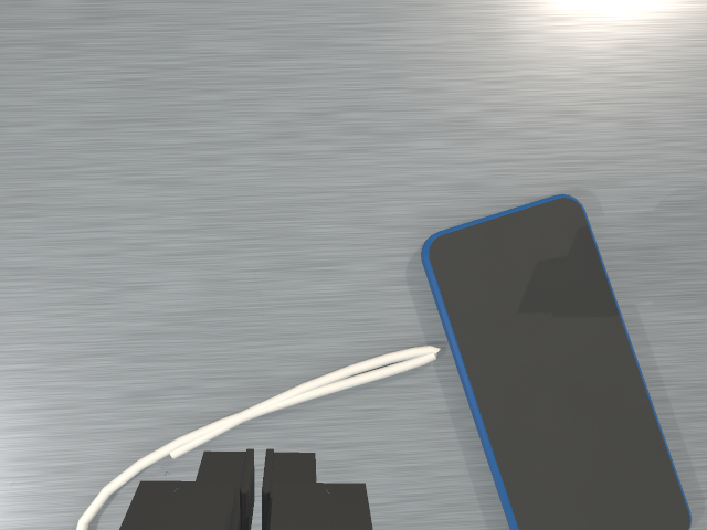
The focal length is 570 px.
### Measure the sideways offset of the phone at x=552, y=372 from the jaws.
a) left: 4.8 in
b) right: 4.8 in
b

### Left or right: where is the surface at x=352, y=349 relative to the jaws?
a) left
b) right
b

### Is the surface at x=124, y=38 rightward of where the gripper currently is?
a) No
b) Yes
a

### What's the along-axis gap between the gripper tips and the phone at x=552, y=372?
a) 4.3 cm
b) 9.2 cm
b

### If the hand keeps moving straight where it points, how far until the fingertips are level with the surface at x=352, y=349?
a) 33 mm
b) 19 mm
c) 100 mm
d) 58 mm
c

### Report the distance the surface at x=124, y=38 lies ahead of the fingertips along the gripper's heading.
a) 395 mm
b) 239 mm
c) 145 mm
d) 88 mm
c

